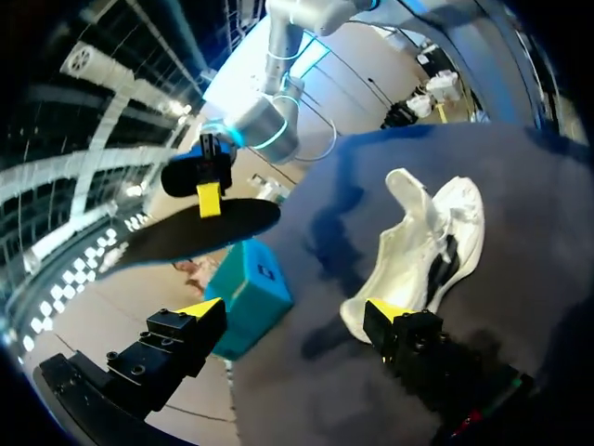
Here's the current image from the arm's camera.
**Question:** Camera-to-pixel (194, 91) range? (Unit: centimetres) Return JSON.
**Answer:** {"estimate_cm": 409}

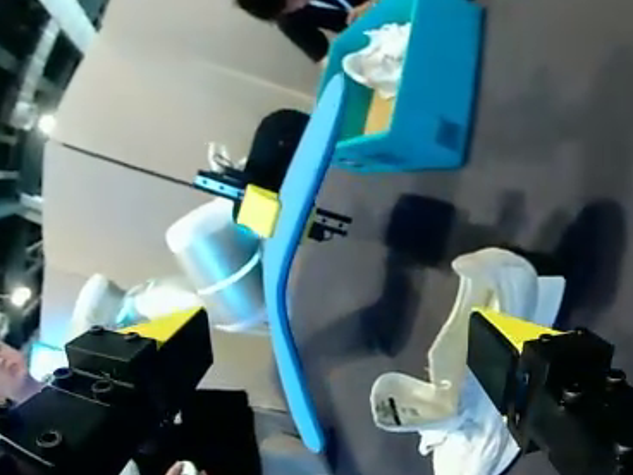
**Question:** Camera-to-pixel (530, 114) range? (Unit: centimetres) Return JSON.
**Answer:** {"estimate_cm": 39}

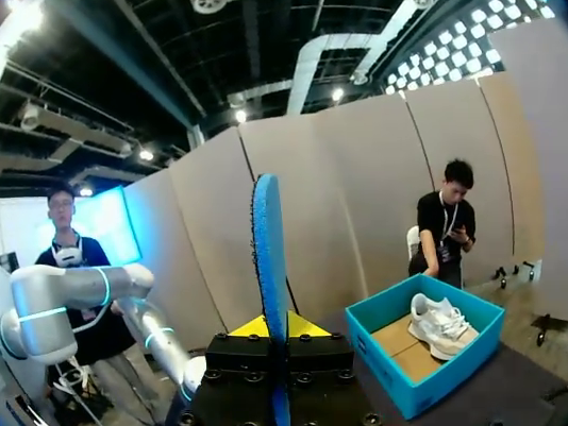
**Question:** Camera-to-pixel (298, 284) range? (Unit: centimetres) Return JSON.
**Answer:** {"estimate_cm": 164}

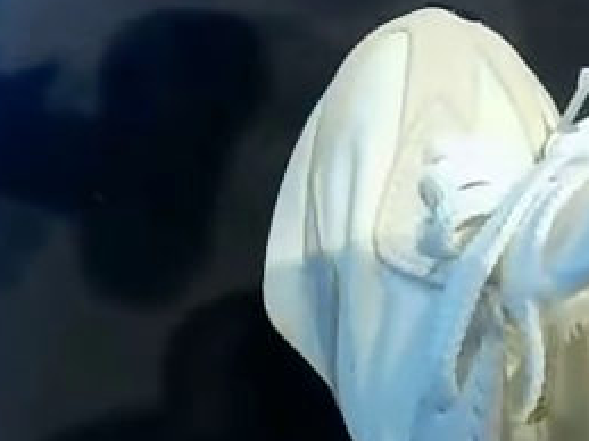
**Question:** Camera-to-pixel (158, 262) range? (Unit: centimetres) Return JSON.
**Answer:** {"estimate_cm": 20}

